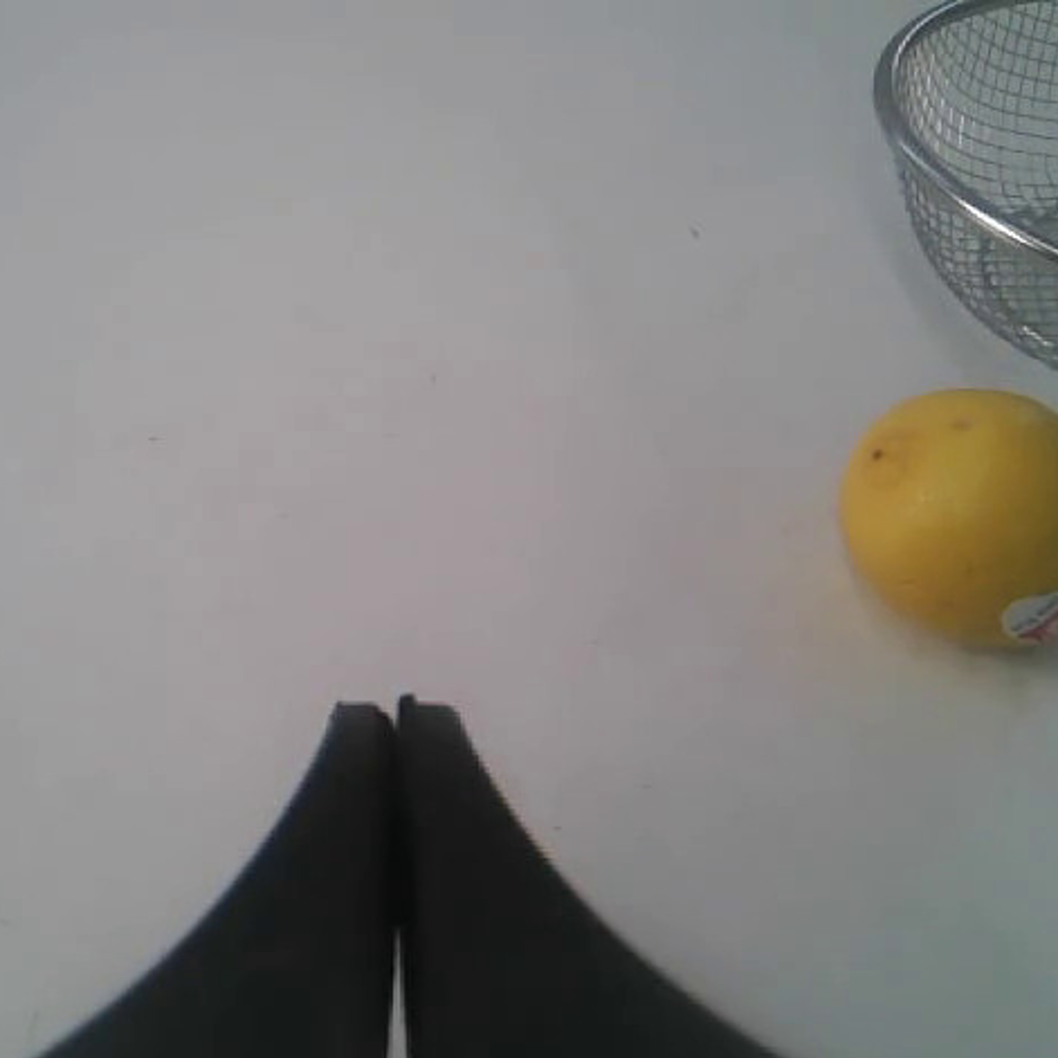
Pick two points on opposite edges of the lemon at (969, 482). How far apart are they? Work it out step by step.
Real size ~ 5.8 cm
Edge pixels: (969, 389), (969, 648)
Size in pixels = 648 - 389 = 259 px
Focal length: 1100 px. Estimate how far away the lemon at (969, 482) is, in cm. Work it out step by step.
Distance = focal length * real size / size in pixels = 1100 * 5.8 / 259 = 24.6 cm
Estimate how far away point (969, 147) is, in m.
0.396
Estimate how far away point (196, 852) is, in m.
0.232
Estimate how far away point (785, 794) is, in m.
0.240
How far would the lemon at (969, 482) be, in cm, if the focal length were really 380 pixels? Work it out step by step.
Distance = focal length * real size / size in pixels = 380 * 5.8 / 259 = 8.5 cm
